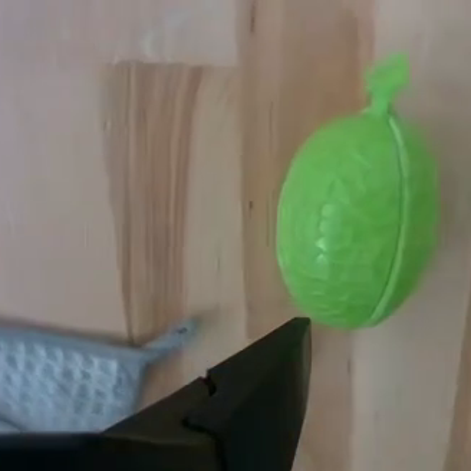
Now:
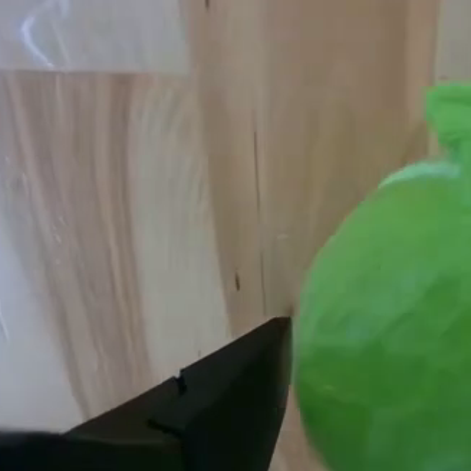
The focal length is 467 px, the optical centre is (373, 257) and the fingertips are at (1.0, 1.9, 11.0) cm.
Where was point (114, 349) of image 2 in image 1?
[160, 258]
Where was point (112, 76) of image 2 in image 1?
[191, 67]
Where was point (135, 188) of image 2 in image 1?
[194, 139]
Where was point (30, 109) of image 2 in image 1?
[139, 87]
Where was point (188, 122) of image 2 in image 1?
[233, 96]
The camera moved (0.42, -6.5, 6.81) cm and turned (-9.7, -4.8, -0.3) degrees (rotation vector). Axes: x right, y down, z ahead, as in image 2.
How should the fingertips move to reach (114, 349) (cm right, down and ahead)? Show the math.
Same point in image 1: (160, 258)
Lens distortion: small
With the camera's turn undone = (160, 258) rotated by (9.7, 4.8, 0.3) degrees = (203, 178)
Disparity in y = 178 - 349 = -171 px
Pixels from centre = 178 - 257 = -79 px
Depth = (focal length · move down - pixels from centre · move ahead) / disparity = (467 · (-6.5) - (-79) · 6.81) / (-171) = (-3035.5 - (-537.99)) / (-171) = -2497.51 / (-171) = 14.6 cm
Right of the camera = (x - centre x) · depth / focal length = (114 - 373) · 14.6 / 467 = -8.1 cm
Down from the camera = (y - centre y) · depth / focal length = (349 - 257) · 14.6 / 467 = 2.9 cm
From the fingertips = (right, down, depth) - fingertips = (-8.1, 2.9, 14.6) - (1.0, 1.9, 11.0) = (-9.1, 1.0, 3.6) cm
Would the fingertips close on that exact spot? no
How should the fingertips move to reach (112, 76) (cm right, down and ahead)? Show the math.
Same point in image 1: (191, 67)
Lens distortion: small
With the camera's turn undone = (191, 67) rotated by (9.7, 4.8, 0.3) degrees = (222, -26)
Disparity in x = 222 - 112 = 110 px
Pixels from centre = 222 - 373 = -151 px
Depth = (focal length · move right - pixels from centre · move ahead) / disparity = (467 · 0.42 - (-151) · 6.81) / 110 = (196.14 - (-1028.31)) / 110 = 1224.45 / 110 = 11.1 cm
Right of the camera = (x - centre x) · depth / focal length = (112 - 373) · 11.1 / 467 = -6.2 cm
Down from the camera = (y - centre y) · depth / focal length = (76 - 257) · 11.1 / 467 = -4.3 cm
From the fingertips = (right, down, depth) - fingertips = (-6.2, -4.3, 11.1) - (1.0, 1.9, 11.0) = (-7.2, -6.2, 0.1) cm
Would the fingertips close on that exact spot? no
